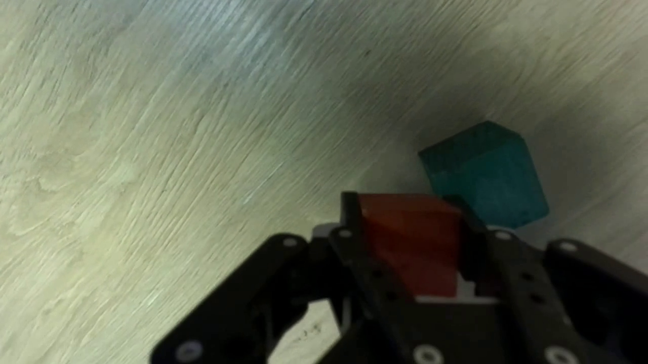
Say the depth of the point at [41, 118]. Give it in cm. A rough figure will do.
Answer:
25 cm
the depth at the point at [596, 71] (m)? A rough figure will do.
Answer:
0.23 m
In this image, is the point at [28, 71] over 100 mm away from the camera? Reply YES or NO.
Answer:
YES
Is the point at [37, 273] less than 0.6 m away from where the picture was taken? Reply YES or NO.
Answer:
YES
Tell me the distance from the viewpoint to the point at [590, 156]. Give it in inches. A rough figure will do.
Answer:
10 in
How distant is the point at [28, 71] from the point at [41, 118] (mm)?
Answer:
30 mm
